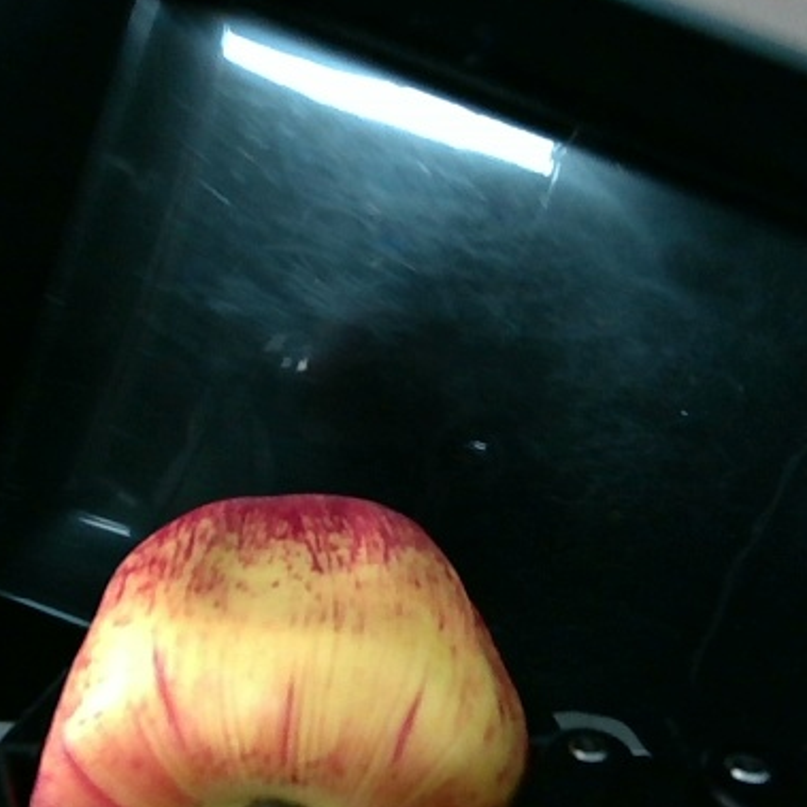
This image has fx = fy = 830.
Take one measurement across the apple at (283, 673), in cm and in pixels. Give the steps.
Physical size: about 6.0 cm
Edge pixels: (69, 673), (507, 673)
Size in pixels = 507 - 69 = 438 px
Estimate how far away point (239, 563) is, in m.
0.119
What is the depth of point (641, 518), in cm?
27.2
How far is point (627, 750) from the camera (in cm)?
11.4
